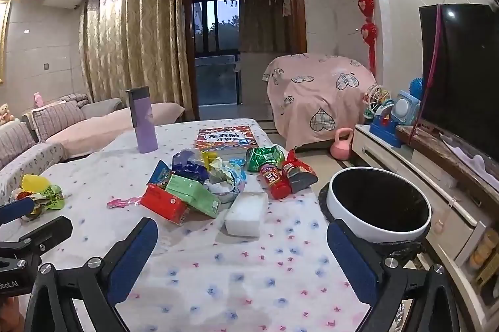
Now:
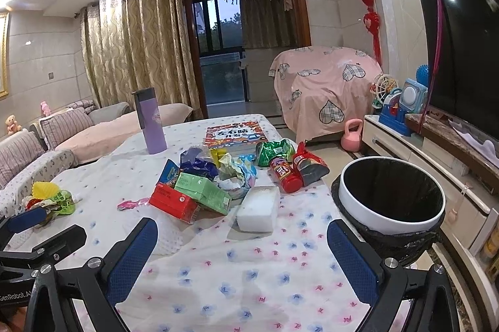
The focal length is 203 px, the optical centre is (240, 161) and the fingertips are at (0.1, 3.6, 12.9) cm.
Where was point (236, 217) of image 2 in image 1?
[225, 220]
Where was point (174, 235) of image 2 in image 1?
[162, 235]
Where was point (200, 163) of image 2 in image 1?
[191, 166]
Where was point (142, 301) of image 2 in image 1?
[130, 300]
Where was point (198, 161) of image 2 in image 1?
[189, 164]
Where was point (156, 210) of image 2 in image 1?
[146, 210]
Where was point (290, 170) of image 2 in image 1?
[279, 177]
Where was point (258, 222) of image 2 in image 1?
[246, 227]
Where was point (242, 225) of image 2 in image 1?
[230, 229]
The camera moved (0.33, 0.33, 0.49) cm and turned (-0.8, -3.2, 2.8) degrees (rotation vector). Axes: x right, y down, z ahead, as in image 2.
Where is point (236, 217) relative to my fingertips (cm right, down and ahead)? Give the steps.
In image 1: (225, 220)
Lens distortion: small
Corrected for the turn = (225, 220) rotated by (0.8, 3.2, -2.8) degrees = (239, 217)
Shift in x = 239 - 236 = 3 px, too small to triangulate
Estimated depth: about 26.1 cm
Right of the camera: about -0.4 cm
Down from the camera: about 7.4 cm
Offset = (right, down, depth) - fingertips = (-0.4, 7.4, 26.1) - (0.1, 3.6, 12.9) = (-0.5, 3.8, 13.2) cm
Between the fingers? no
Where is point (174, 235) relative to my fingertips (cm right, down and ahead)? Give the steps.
In image 1: (162, 235)
Lens distortion: too large to triangulate
Estimated depth: about 25.2 cm
Right of the camera: about -8.9 cm
Down from the camera: about 10.0 cm
Offset = (right, down, depth) - fingertips = (-8.9, 10.0, 25.2) - (0.1, 3.6, 12.9) = (-9.0, 6.4, 12.3) cm
Between the fingers? no
